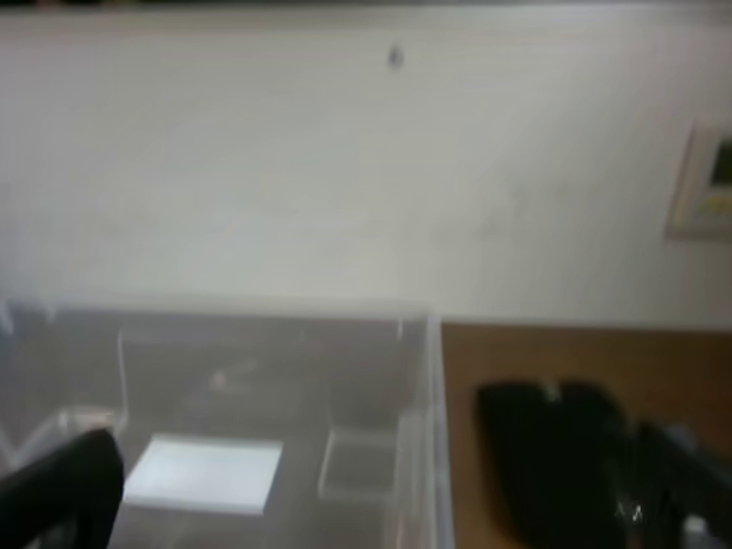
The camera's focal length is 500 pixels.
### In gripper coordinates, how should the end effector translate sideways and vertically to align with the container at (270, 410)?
Left 8.2 cm and down 24.2 cm

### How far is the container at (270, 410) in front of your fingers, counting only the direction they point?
29.9 cm

